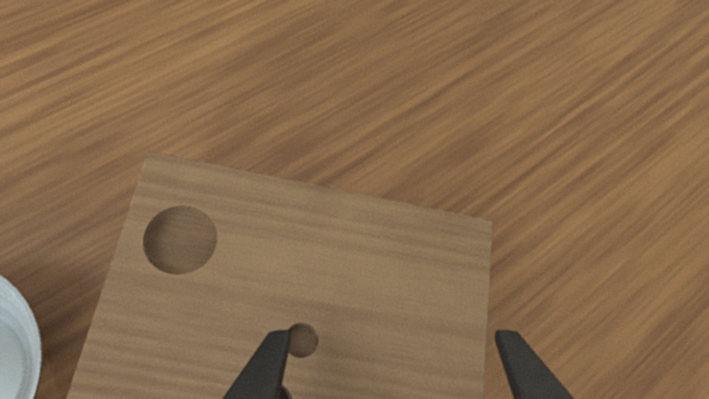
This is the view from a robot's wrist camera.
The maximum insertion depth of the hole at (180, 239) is 0.6 centimeters.
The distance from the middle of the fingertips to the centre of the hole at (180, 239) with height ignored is 7.1 centimeters.
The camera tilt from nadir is 22 deg.
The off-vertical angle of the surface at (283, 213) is 90 deg.
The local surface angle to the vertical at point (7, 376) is 90 deg.
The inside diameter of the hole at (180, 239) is 2.3 centimeters.
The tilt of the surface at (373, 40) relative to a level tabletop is 0 deg.
